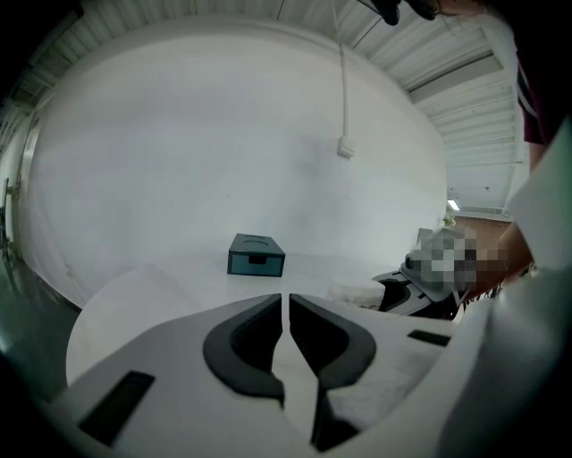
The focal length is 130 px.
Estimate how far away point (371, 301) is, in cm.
13.8
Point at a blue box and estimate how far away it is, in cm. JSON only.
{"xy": [253, 255], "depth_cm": 34.3}
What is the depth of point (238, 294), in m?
0.26
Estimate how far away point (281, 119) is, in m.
0.53
